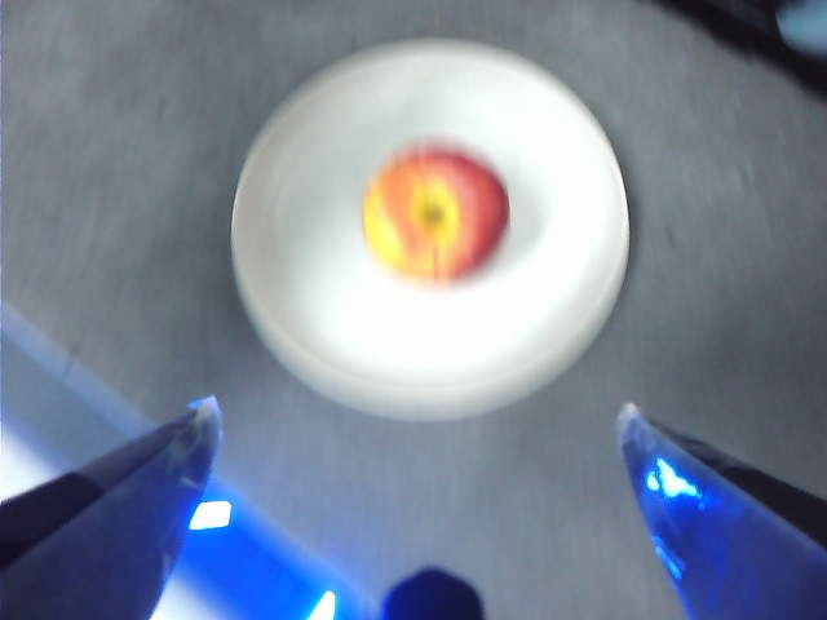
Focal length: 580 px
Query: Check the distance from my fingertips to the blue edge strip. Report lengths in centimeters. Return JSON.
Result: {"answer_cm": 21.1}
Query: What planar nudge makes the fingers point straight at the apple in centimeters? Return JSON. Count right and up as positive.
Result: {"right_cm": 0.5, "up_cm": 2.1}
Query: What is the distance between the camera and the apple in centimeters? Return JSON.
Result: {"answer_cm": 25.5}
